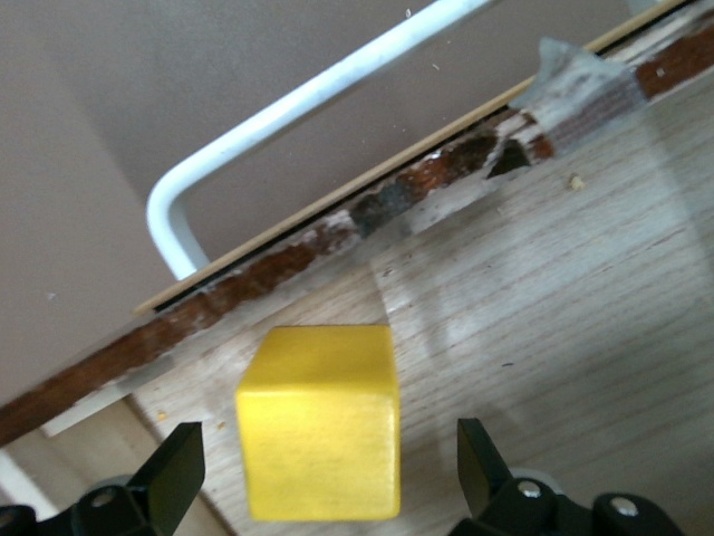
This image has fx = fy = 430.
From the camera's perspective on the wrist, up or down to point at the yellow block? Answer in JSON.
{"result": "up"}
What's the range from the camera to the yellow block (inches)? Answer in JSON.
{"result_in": 5}
